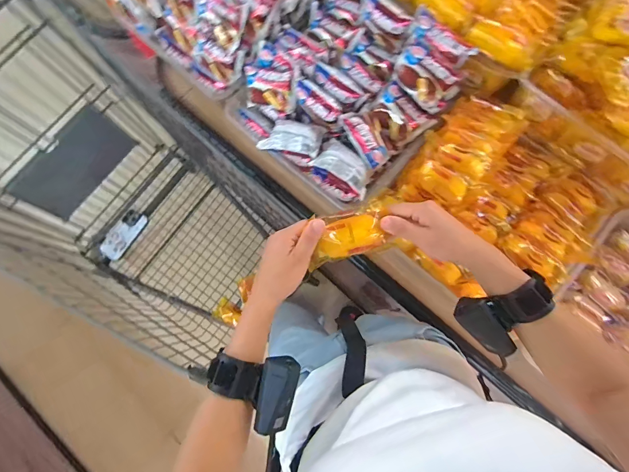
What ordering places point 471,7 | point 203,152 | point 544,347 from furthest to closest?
1. point 203,152
2. point 471,7
3. point 544,347

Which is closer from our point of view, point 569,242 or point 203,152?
point 569,242

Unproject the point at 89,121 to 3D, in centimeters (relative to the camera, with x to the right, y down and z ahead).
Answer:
(-53.1, -27.0, 77.7)

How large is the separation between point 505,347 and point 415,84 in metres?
0.40

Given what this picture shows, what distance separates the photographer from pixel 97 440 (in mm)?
1186

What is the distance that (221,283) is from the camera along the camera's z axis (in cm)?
92.8

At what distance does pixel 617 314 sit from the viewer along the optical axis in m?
0.52

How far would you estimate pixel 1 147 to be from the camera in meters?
0.68

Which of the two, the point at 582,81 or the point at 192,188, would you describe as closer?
the point at 582,81

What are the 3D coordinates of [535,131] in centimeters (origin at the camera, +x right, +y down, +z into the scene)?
(36.1, -17.2, 55.3)

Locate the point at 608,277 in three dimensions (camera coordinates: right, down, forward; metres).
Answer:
(0.462, 0.064, 0.543)

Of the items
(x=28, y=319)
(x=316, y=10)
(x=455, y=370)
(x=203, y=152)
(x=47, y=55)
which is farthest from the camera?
(x=28, y=319)

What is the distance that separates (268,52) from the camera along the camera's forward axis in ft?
1.76

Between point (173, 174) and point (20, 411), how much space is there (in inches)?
39.72

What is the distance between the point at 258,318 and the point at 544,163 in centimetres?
53.1

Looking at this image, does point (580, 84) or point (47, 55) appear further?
point (47, 55)

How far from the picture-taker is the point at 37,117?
0.70 metres

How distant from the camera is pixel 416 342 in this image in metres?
0.46

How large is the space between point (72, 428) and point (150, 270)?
0.71 metres

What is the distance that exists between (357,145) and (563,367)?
38.2 cm

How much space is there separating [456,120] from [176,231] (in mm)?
791

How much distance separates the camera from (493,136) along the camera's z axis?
0.52 m

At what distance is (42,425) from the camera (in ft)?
3.92
